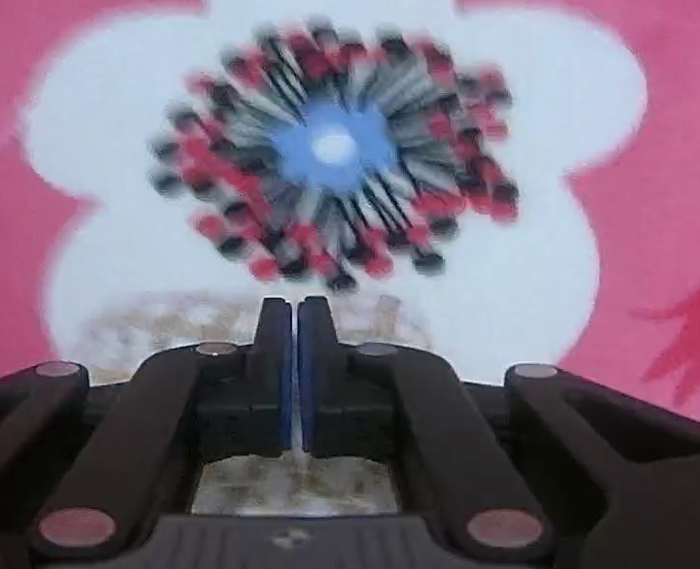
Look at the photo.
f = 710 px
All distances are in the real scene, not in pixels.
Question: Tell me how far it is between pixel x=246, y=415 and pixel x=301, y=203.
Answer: 0.202 meters.

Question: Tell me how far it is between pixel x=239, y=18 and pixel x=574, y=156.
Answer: 0.162 meters.

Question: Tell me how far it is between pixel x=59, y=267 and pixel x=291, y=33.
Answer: 0.145 meters.

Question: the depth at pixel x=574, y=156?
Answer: 0.310 meters.

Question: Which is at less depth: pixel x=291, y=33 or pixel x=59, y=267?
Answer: Pixel x=59, y=267.

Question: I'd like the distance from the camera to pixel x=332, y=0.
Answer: 0.336 meters.

